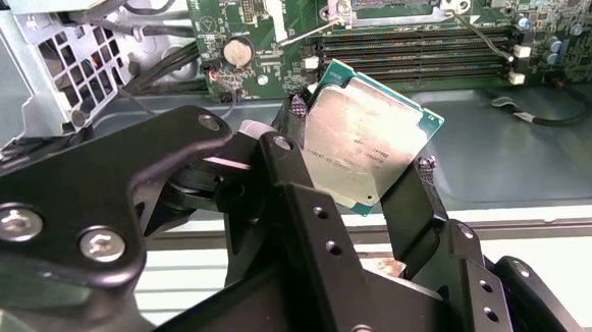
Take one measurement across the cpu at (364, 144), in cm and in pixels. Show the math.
Real size ≈ 4.4 cm
Endpoints: (308, 110), (405, 169)
Apparent size = sqrt((405 - 308)^2 + (169 - 110)^2) = 114 px
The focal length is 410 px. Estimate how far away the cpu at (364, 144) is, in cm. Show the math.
Distance = focal length * real size / apparent size = 410 * 4.4 / 114 = 15.8 cm
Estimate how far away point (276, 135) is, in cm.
12.1
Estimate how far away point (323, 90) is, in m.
0.138
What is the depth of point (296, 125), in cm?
13.7
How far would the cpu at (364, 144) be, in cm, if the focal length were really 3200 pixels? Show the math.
Distance = focal length * real size / apparent size = 3200 * 4.4 / 114 = 123.5 cm
